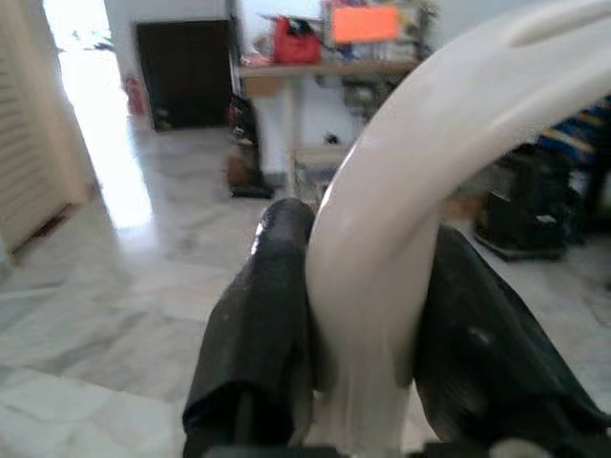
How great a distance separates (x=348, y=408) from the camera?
7.2 centimetres

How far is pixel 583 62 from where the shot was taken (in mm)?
66

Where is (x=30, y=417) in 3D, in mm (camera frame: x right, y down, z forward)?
(-676, 479, 943)

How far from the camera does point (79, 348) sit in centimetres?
113.0

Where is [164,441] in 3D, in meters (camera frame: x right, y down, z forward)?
(-0.326, 0.506, 0.884)

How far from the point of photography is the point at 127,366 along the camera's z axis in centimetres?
106.2

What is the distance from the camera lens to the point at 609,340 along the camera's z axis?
1.077 meters

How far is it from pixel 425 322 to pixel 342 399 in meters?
0.021

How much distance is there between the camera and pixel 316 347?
6.5cm

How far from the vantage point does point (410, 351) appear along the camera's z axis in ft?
0.234

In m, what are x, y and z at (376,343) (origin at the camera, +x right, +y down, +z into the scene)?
(0.012, 0.020, 0.065)

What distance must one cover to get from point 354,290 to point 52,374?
127.7cm

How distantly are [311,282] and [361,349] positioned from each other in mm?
14

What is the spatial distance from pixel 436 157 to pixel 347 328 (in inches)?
1.42

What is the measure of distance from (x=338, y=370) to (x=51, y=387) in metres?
1.234

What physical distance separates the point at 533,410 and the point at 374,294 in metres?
0.039

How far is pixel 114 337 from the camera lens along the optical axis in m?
1.165

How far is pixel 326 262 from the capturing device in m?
0.062
